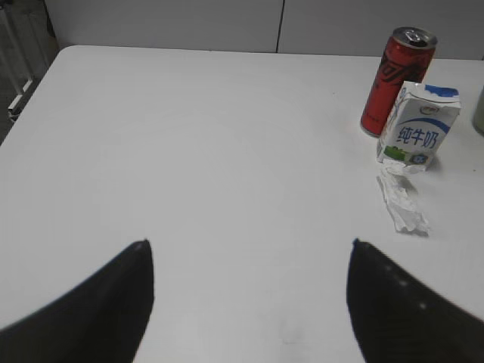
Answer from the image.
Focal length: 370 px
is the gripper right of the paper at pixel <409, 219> no
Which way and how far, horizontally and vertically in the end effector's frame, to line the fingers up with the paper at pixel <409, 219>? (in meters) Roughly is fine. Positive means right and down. [0.19, 0.13]
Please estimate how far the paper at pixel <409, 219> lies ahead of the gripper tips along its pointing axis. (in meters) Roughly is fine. 0.28
